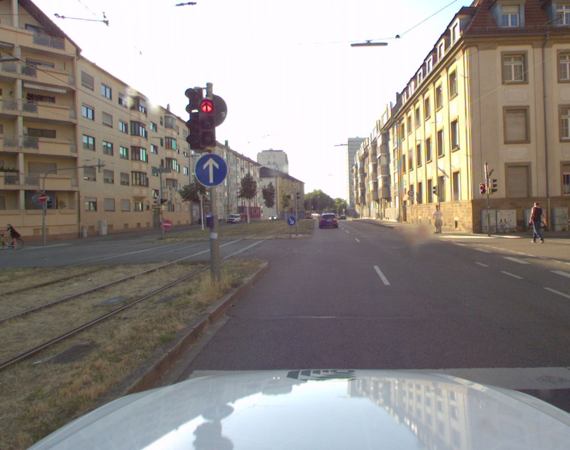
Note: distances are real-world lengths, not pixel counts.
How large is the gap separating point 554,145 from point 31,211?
36554 mm

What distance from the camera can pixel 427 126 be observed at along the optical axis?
1313 inches

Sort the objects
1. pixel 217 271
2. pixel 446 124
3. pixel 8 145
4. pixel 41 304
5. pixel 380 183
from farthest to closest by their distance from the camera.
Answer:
pixel 380 183
pixel 8 145
pixel 446 124
pixel 217 271
pixel 41 304

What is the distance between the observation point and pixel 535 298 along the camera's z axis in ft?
22.8

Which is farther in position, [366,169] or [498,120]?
[366,169]

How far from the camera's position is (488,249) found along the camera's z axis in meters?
14.6

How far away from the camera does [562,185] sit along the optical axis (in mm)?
23543

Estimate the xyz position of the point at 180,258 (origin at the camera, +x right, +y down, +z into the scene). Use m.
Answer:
(-3.40, 1.11, 14.31)

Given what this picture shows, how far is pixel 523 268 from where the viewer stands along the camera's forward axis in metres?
10.1

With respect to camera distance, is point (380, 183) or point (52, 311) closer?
point (52, 311)

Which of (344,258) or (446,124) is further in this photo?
(446,124)

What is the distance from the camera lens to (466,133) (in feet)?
80.9

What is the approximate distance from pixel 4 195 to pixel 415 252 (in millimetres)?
32757

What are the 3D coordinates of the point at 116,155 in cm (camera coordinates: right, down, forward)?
(-1691, -702, 4371)

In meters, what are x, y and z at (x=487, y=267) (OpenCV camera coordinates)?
(5.29, 1.09, 10.41)

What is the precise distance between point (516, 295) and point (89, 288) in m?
8.41

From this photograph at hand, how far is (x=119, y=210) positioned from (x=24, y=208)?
10227 mm

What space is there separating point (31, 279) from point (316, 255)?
325 inches

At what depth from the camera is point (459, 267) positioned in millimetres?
10660

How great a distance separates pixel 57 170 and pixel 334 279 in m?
34.0

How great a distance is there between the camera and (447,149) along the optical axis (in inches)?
1117

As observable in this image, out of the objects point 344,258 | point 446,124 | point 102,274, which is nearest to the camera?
point 102,274

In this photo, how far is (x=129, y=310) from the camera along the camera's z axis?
6649 millimetres
